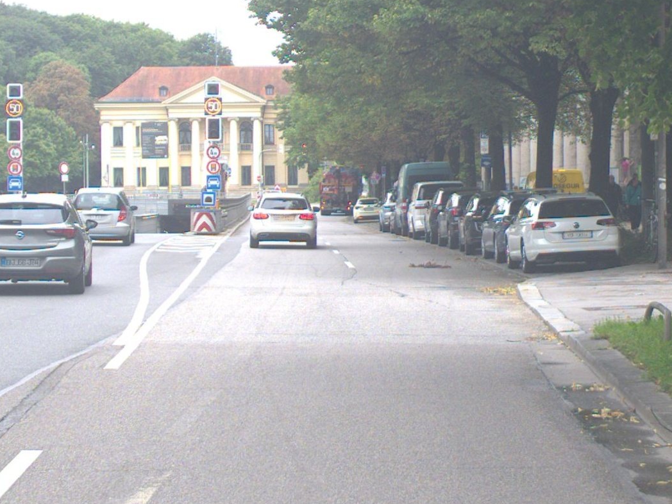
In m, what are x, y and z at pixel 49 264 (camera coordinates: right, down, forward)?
(-4.05, 0.18, 30.96)

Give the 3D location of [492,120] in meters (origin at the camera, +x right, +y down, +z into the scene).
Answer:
(5.20, -4.35, 73.18)

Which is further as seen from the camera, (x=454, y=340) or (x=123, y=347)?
(x=454, y=340)

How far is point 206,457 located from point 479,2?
83.3 ft

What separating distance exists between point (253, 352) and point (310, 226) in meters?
36.4

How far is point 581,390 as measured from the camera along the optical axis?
17344 millimetres

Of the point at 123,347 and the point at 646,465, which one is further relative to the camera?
the point at 123,347

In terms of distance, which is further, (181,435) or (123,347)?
(123,347)

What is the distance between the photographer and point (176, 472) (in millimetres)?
11992

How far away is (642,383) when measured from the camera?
16813 mm

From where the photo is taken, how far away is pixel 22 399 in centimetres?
1602

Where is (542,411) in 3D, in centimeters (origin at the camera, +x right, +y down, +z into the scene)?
(146, 112, 1557)

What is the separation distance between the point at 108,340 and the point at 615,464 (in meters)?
10.4

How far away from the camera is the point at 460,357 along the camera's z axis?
20.2 meters

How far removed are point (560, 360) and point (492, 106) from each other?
51198 millimetres

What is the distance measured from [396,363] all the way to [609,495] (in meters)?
8.17

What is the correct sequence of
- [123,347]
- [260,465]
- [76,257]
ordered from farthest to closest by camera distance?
[76,257], [123,347], [260,465]

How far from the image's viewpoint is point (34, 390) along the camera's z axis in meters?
16.8

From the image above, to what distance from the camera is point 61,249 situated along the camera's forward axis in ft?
101

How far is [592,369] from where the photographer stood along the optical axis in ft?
63.0

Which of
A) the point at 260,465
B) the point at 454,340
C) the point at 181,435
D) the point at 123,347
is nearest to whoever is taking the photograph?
the point at 260,465

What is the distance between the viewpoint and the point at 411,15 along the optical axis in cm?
3749

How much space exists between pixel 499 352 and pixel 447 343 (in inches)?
58.9
